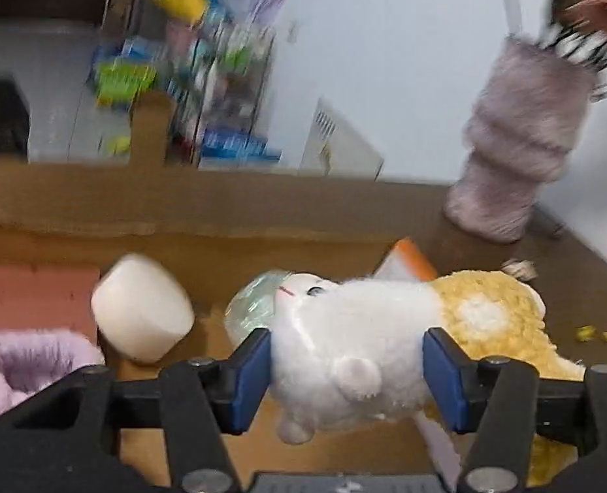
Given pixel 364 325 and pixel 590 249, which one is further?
pixel 590 249

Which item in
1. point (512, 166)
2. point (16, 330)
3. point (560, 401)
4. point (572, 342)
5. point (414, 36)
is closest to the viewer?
point (560, 401)

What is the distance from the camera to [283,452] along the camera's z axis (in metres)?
0.264

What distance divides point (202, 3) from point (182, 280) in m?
2.263

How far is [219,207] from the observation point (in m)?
0.477

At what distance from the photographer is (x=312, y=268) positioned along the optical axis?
34.8 centimetres

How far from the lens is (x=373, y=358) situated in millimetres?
142

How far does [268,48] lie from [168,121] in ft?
1.669

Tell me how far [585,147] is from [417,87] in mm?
499

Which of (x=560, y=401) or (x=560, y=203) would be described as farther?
(x=560, y=203)

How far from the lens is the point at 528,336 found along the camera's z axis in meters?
0.155

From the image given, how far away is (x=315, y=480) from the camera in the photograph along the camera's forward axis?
6.3cm

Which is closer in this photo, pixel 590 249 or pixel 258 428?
pixel 258 428

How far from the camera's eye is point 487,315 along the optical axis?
15.9 cm

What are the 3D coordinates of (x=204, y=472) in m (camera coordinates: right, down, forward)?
(-0.015, 0.033, 0.065)

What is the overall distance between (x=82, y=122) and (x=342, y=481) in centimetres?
258.9

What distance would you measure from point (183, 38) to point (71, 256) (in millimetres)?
2305

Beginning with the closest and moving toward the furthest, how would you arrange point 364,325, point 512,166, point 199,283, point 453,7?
point 364,325, point 199,283, point 512,166, point 453,7

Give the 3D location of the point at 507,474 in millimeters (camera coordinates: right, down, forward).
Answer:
(28, 33, 61)

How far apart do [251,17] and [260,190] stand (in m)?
1.930

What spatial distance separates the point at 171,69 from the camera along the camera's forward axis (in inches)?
93.84

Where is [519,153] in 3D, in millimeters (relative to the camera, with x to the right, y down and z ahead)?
(238, -102, 497)

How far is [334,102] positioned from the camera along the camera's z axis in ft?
4.668
